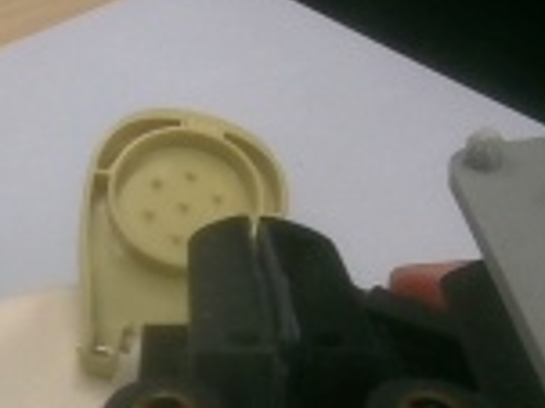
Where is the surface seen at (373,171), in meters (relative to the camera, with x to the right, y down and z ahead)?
(0.047, -0.015, 0.388)

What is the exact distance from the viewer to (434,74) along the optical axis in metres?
0.479

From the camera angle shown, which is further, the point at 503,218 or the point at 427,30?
the point at 427,30

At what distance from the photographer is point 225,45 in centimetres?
44.6

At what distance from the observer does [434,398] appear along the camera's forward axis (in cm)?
7.4

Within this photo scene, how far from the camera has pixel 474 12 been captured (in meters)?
0.674

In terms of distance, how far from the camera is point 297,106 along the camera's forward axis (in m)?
0.414

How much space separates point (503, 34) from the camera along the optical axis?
0.665m

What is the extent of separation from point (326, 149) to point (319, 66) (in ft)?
0.262

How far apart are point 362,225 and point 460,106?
0.460 feet

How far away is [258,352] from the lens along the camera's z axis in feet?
0.261

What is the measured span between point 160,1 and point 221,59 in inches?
2.59

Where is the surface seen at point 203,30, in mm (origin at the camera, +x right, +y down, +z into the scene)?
(-40, -99, 451)

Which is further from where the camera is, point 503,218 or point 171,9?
point 171,9

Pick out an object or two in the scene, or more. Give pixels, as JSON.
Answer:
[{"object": "open yellow flip lid", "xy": [178, 211]}]

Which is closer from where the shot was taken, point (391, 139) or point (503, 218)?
point (503, 218)

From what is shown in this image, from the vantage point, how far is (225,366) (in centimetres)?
7.9

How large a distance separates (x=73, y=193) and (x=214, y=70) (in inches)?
5.23
